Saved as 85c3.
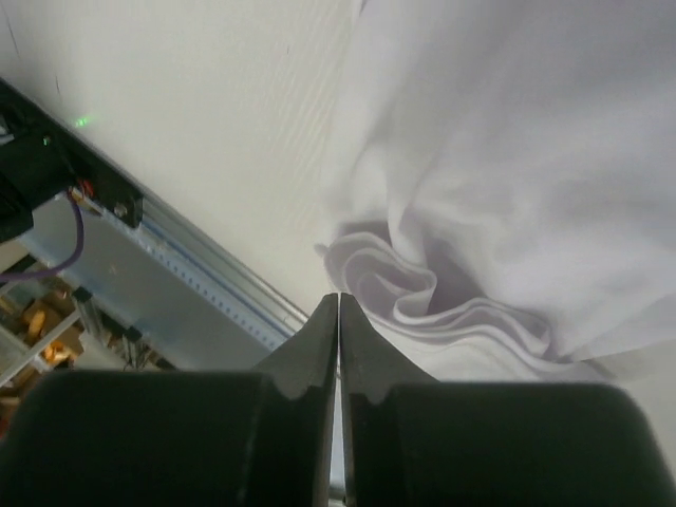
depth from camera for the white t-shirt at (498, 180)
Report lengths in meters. 0.195 m
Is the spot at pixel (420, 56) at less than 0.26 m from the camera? Yes
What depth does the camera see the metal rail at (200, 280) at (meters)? 0.471 m
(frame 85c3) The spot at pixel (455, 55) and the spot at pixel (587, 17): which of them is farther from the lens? The spot at pixel (455, 55)
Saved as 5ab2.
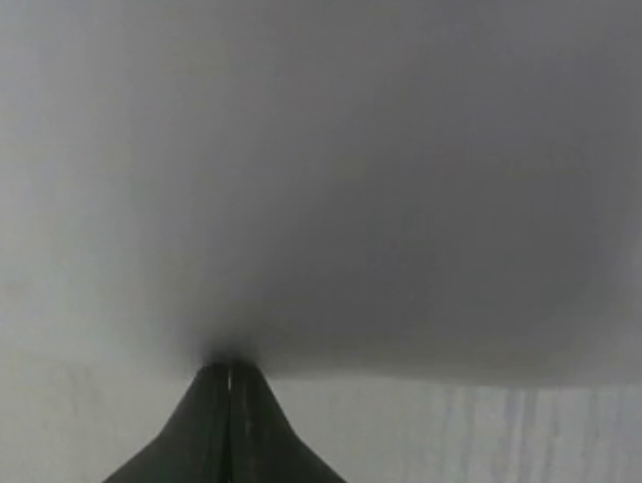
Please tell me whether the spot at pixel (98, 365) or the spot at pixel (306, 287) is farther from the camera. The spot at pixel (98, 365)
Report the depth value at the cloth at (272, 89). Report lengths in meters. 0.166 m
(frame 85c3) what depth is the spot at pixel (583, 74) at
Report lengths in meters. 0.148 m
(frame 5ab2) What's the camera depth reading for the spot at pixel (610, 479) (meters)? 0.185 m
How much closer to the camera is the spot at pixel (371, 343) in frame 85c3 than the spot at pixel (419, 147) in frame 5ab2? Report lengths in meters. 0.067 m
